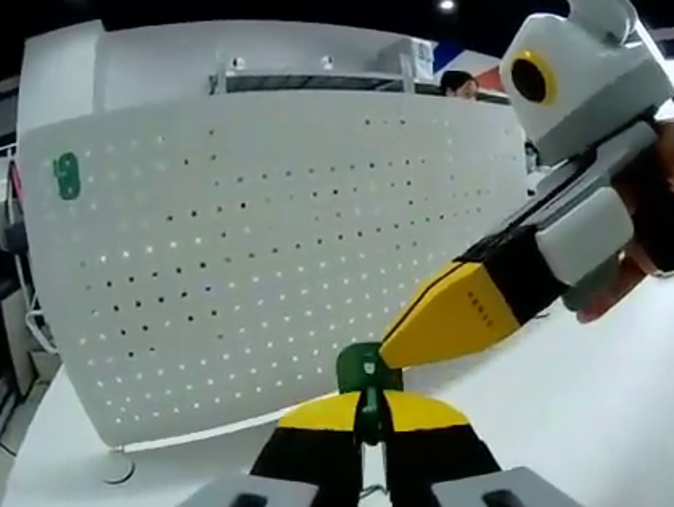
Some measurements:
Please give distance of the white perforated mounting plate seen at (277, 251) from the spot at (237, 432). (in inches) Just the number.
8.8
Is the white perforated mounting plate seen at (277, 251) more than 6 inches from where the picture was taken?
yes
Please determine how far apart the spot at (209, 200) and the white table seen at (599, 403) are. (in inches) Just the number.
19.0
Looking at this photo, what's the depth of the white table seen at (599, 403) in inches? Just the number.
10.9
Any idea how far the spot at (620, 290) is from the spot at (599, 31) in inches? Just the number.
5.1
